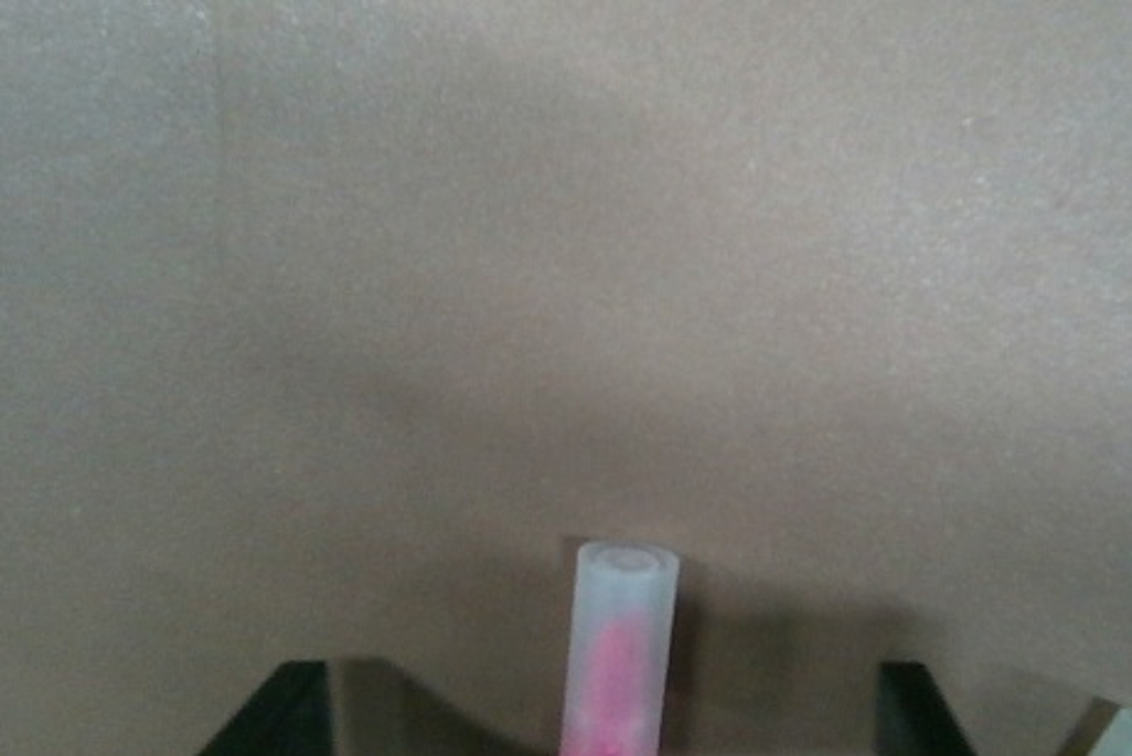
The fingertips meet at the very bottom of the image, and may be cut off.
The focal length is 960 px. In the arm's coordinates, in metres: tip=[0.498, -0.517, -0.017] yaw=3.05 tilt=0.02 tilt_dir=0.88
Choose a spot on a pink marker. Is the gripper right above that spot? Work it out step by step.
Pink marker: at (623, 602)
Spot straight below the gripper: (606, 726)
Offset right in the image: about 0.005 m
Offset up in the image: about 0.028 m
Image right, in the arm's axes = (cos(yaw), sin(yaw)) = (cos(3.05), sin(3.05)) = (-0.996, 0.091)
Image up, in the arm's axes = (-sin(yaw), cos(yaw)) = (-0.091, -0.996)
Move = offset right * image right + offset up * image up = 0.005 * (-0.996, 0.091) + 0.028 * (-0.091, -0.996) = (-0.008, -0.027) m
New position = tip + move = (0.498, -0.517) + (-0.008, -0.027) = (0.490, -0.544) m
Distance to move = sqrt((-0.008)^2 + (-0.027)^2) = 0.028 m
Lined up (within 0.02 m)? 0.028 >= 0.02, so no
